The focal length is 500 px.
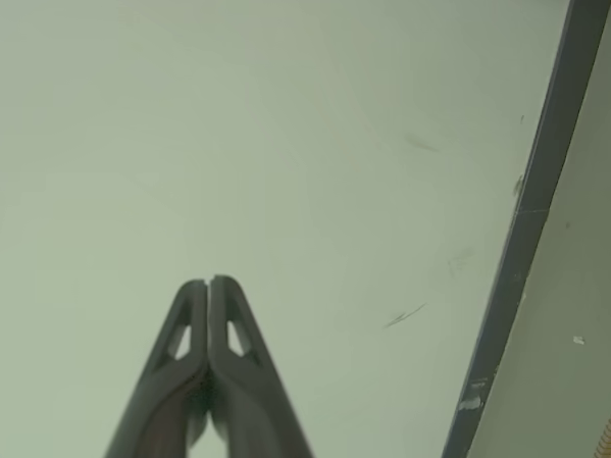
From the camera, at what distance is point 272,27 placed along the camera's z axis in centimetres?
49.4

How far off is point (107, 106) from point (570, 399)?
64.8 centimetres

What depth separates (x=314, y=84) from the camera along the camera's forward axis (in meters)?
0.53

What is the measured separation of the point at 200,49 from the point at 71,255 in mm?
263

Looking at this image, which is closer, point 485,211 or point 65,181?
point 65,181

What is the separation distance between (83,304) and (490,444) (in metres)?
0.68

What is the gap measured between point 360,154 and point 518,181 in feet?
0.67

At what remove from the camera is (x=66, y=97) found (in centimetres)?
45.8

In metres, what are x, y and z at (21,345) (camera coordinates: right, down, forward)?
(-0.350, 0.145, 0.568)

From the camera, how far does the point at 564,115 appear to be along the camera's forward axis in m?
0.64

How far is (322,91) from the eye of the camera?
0.54 m

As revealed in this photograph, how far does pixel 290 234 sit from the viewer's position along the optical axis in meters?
0.61

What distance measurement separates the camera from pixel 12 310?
0.54 m

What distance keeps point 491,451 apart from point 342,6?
71.1 cm

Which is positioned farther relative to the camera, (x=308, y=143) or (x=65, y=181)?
(x=308, y=143)

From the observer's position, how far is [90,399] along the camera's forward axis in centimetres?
64.6

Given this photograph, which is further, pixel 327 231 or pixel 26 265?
pixel 327 231

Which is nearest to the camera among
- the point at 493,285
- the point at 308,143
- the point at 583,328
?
the point at 308,143

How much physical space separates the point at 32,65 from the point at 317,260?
1.268 ft

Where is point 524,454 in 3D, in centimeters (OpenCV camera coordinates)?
(31.0, 32.5, 78.3)

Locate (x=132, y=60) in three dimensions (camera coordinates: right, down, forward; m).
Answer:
(-0.159, -0.158, 0.464)

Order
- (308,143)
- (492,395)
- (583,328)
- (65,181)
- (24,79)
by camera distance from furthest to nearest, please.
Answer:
(492,395) > (583,328) > (308,143) > (65,181) > (24,79)

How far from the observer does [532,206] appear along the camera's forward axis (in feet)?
2.26
